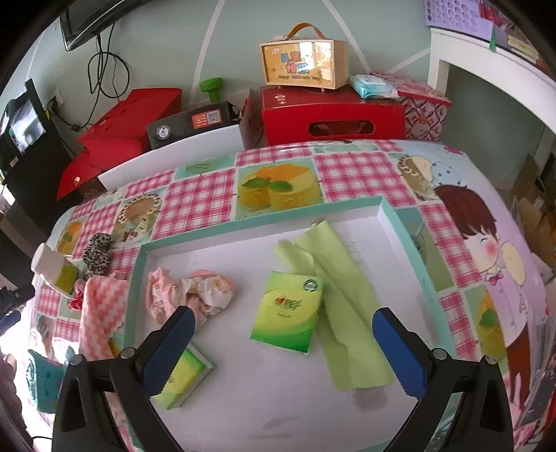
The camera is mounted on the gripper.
**Question:** Using the camera axes x right, y up, z backward, what are the x, y, z coordinates of the green tissue pack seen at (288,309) in metres?
**Answer:** (0.005, -0.050, -0.161)

